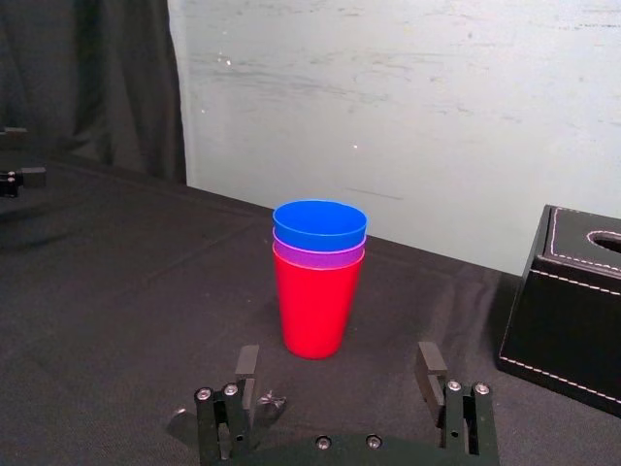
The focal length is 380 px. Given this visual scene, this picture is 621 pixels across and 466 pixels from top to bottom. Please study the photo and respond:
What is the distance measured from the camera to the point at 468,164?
672mm

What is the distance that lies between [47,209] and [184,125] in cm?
51.5

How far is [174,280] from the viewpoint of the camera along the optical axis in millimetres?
366

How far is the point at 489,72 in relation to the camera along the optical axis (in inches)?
24.02

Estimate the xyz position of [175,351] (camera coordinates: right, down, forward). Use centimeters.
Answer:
(-10.2, 8.3, 27.9)

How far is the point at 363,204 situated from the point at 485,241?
24.6cm

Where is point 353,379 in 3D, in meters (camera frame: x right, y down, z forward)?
(0.027, 0.098, 0.266)

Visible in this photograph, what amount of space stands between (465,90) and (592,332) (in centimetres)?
50.9

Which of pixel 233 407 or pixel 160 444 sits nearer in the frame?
pixel 233 407

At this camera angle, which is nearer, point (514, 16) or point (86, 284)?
point (86, 284)

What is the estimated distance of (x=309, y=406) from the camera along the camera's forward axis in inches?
9.56

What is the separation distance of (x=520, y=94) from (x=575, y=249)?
0.448 metres

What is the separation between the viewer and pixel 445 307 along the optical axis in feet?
1.156

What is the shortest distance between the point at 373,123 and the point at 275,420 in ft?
2.011

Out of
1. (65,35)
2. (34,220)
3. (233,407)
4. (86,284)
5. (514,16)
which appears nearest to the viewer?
(233,407)

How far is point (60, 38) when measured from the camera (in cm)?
73.8

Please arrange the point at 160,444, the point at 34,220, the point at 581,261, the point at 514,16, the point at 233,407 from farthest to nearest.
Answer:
the point at 514,16, the point at 34,220, the point at 581,261, the point at 160,444, the point at 233,407

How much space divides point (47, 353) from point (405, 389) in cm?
25.3

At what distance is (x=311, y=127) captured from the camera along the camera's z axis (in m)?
0.794

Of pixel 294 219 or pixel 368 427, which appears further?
pixel 294 219

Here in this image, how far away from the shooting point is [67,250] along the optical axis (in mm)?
404

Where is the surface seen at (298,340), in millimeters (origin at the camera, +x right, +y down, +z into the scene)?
(-11, 73, 277)

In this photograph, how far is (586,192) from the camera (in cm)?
60.2
